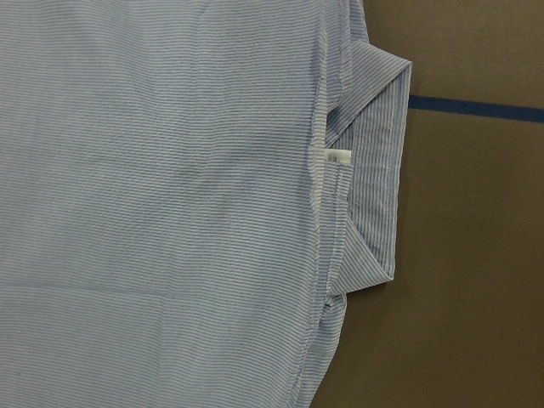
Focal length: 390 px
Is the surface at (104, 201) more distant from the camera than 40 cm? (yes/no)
No.
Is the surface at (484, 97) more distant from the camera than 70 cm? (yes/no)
No.
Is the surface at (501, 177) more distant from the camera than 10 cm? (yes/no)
Yes.
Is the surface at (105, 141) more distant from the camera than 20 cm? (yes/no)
Yes.
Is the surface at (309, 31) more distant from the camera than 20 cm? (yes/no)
Yes.
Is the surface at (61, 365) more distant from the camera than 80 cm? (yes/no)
No.
